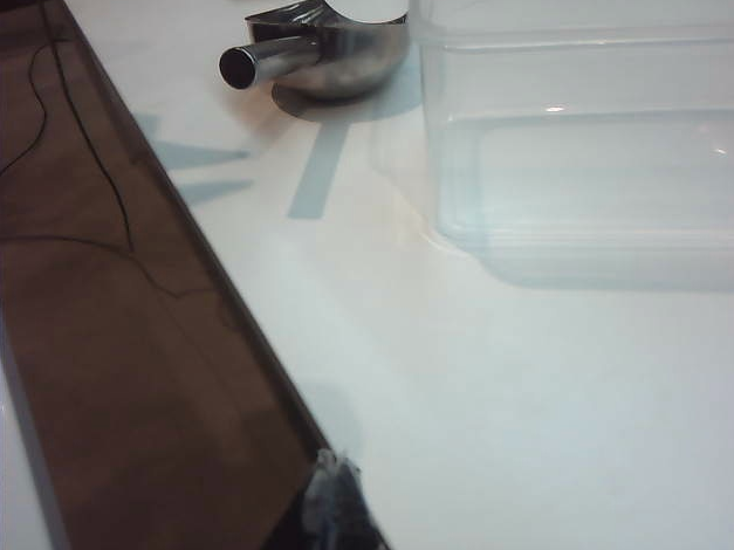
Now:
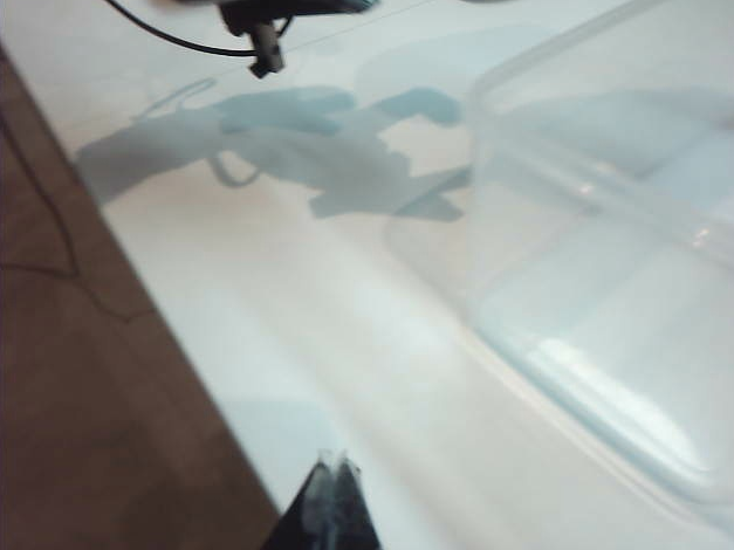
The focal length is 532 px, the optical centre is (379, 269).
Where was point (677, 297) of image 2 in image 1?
out of view
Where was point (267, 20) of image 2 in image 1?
moved
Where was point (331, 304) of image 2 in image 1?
[404, 295]
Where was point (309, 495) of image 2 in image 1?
on the gripper
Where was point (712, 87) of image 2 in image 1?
out of view
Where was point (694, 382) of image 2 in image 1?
out of view
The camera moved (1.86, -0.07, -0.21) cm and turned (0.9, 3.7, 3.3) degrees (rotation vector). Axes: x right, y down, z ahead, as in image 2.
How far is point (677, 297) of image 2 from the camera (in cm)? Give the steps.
Match in image 1: out of view, so can't triangulate
Depth by eye ≈ 23.7 cm
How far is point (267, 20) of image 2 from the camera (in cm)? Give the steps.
Match in image 1: it moved, so can't triangulate
Depth by eye ≈ 27.6 cm
